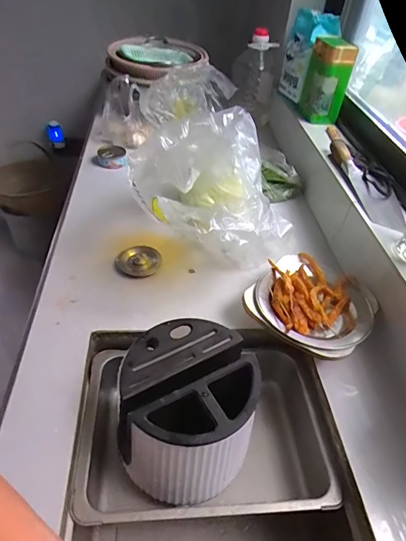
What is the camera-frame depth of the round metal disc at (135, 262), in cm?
72.9
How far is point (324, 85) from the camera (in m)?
0.957
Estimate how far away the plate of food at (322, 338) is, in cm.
65.7
